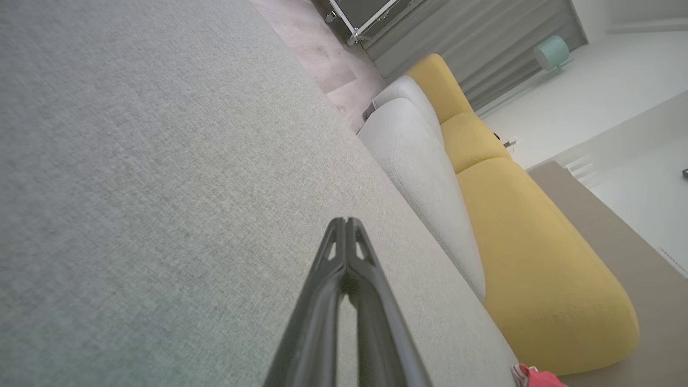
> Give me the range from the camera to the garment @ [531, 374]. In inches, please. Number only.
17.0
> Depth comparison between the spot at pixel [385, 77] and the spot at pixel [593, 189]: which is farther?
spot at pixel [385, 77]
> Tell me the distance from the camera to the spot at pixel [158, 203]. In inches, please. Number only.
5.1
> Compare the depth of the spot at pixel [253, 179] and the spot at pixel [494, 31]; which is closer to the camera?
spot at pixel [253, 179]
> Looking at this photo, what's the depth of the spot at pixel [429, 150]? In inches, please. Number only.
38.0
